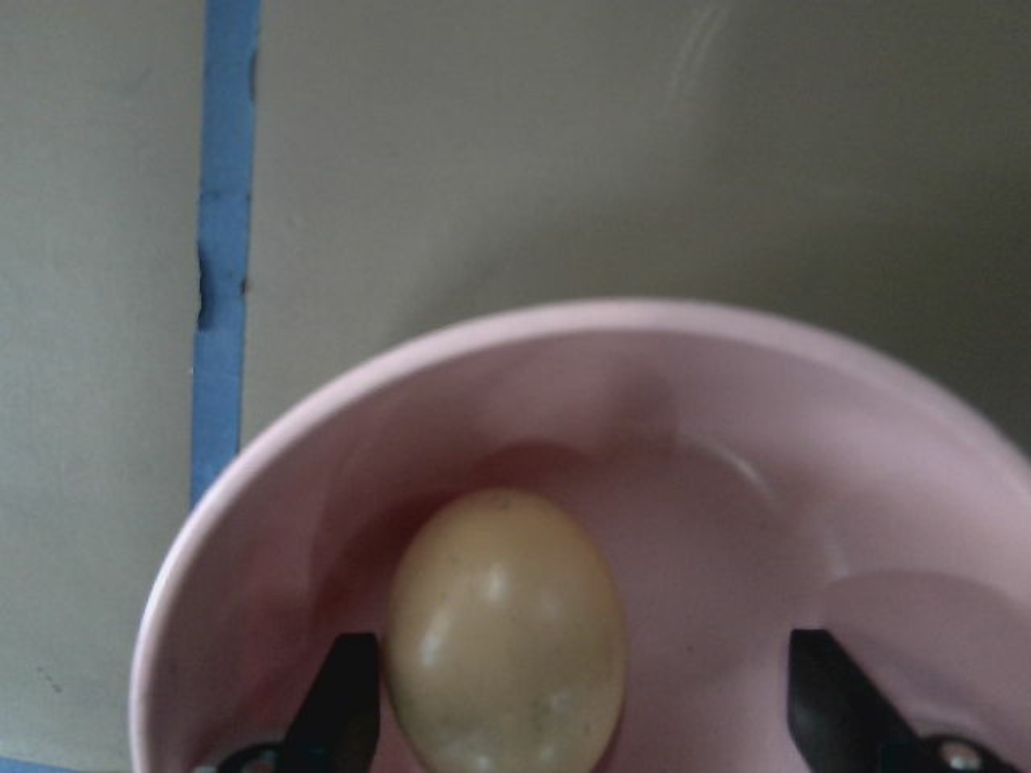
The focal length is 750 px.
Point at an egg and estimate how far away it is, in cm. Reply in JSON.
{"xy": [506, 628], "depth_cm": 12.2}
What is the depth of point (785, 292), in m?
0.137
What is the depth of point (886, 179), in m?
0.131
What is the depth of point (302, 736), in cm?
11.1
